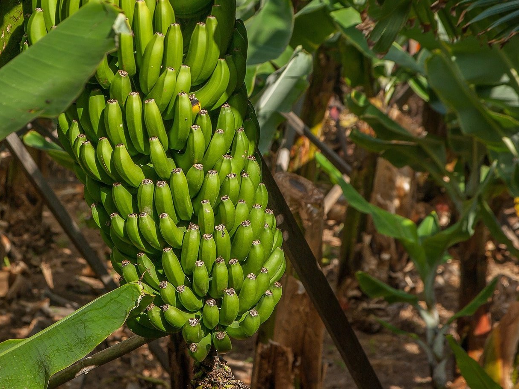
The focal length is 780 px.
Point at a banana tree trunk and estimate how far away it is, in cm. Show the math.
Pixel: (294, 307)
Edges: (286, 387), (306, 179)
Span in pixels = sqrt((306 - 286)^2 + (387 - 179)^2) = 209 px
Actual span: about 73.9 cm
Distance from the camera = focal length * actual span / span in pixels = 780 * 73.9 / 209 = 275.8 cm
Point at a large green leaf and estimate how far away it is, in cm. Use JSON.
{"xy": [47, 346], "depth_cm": 147.2}
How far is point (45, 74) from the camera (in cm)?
115.9
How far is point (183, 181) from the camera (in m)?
1.493
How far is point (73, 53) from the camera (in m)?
1.156
